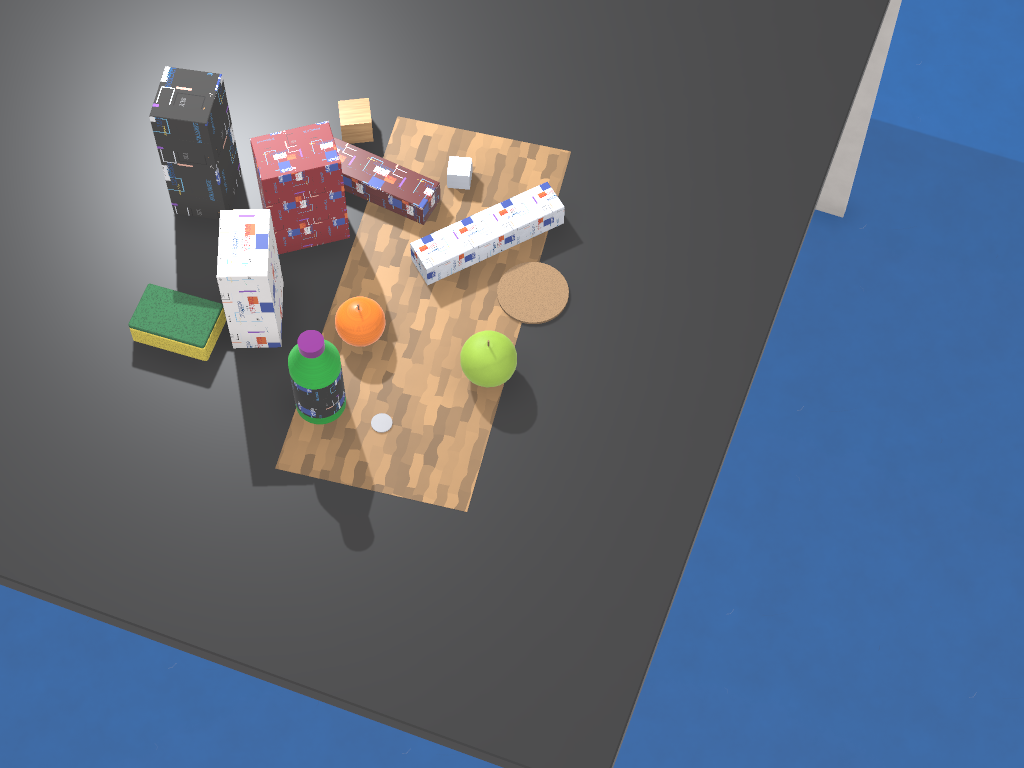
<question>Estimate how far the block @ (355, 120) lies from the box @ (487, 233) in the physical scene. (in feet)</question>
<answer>about 0.8 ft</answer>
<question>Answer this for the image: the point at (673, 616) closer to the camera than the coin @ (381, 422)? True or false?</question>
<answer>false</answer>
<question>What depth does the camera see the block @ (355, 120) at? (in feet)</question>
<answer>about 8.1 ft</answer>
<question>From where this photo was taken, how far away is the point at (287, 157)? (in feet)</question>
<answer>about 7.5 ft</answer>
